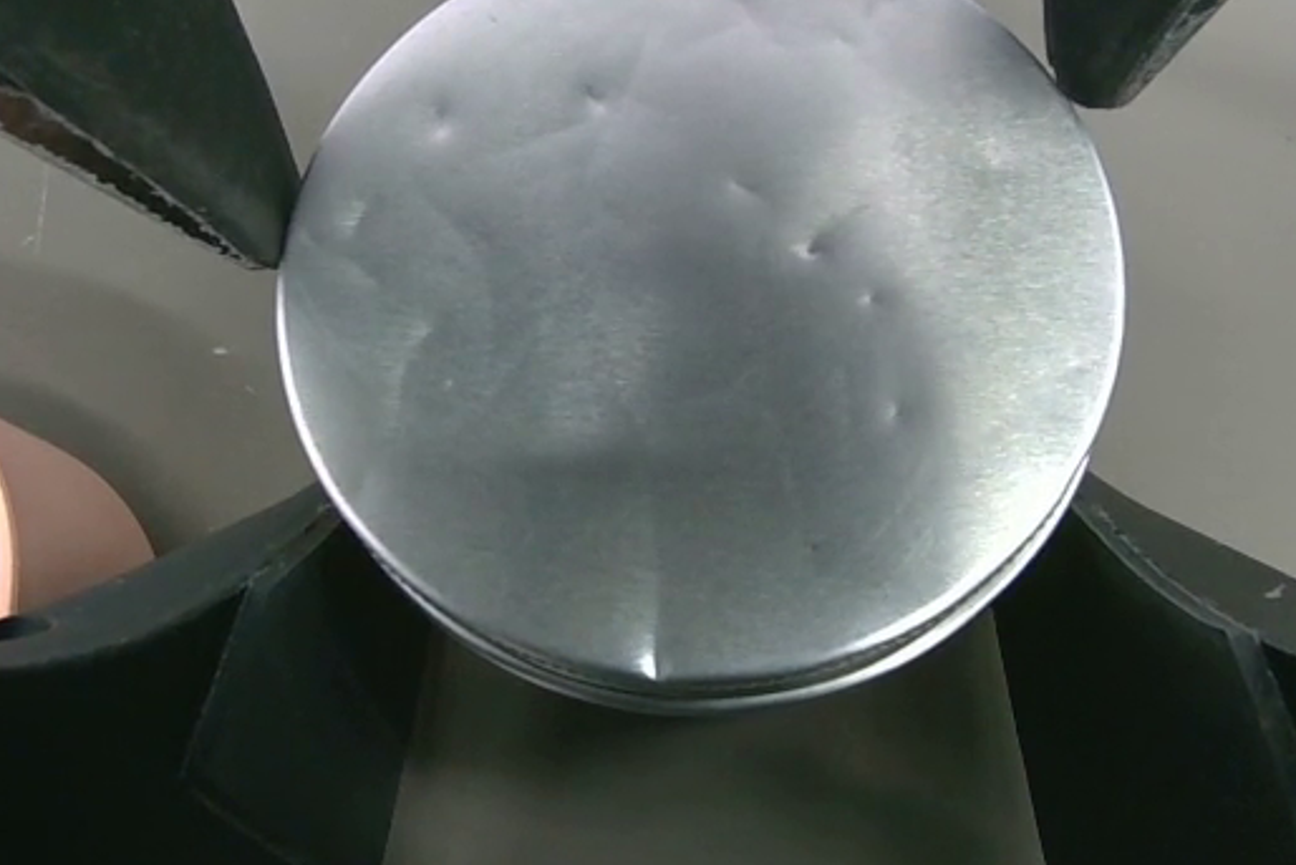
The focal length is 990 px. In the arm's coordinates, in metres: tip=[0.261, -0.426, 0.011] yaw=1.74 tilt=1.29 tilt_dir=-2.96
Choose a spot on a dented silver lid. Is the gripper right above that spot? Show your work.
Dented silver lid: at (694, 296)
Spot straight below the gripper: (712, 423)
Error right in the image ≈ 0.001 m
Error up in the image ≈ -0.007 m (as if seen from straight overhead; perspective puts the point's pixel above the landing spot)
Image right, in the arm's axes = (cos(yaw), sin(yaw)) = (cos(1.74), sin(1.74)) = (-0.168, 0.986)
Image up, in the arm's axes = (-sin(yaw), cos(yaw)) = (-0.986, -0.168)
Move = error right × image right + error up × image up = 0.001 × (-0.168, 0.986) + (-0.007) × (-0.986, -0.168) = (0.007, 0.002) m
Goal = tip + move = (0.261, -0.426) + (0.007, 0.002) = (0.268, -0.424) m
Distance to move = √(0.007² + 0.002²) = 0.007 m
Lined up (within 0.02 m)? 0.007 < 0.02, so yes
